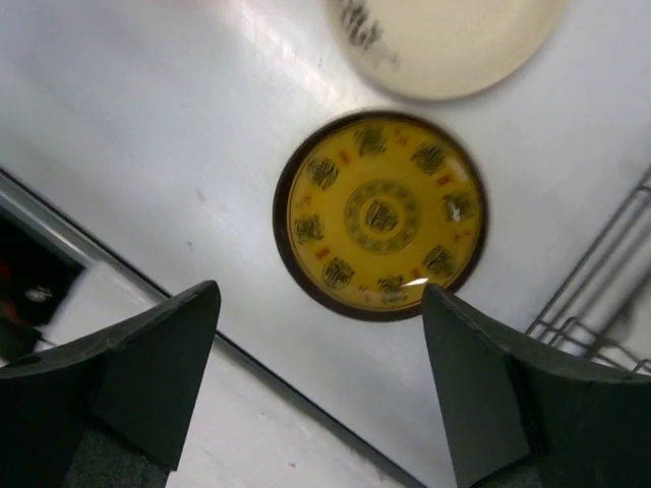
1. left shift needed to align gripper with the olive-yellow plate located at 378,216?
No
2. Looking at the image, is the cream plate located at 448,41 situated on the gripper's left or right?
Right
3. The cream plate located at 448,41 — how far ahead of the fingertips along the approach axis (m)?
Approximately 0.189 metres
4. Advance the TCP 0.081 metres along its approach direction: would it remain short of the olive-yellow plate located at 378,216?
Yes
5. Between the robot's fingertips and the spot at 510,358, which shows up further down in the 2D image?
The spot at 510,358
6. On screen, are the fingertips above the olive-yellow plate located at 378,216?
No
